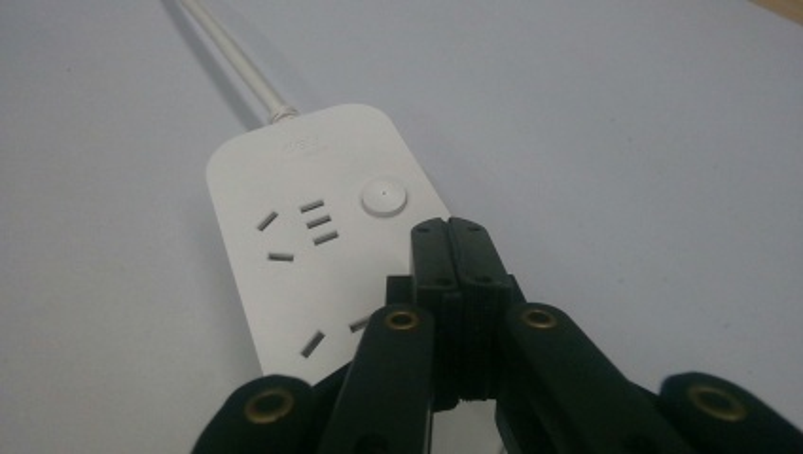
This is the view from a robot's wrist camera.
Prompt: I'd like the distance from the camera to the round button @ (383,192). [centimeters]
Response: 13.2

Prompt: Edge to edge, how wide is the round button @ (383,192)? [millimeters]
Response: 14

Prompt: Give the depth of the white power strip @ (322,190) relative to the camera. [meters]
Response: 0.134

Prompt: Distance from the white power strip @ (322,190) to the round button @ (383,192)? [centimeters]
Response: 2.0

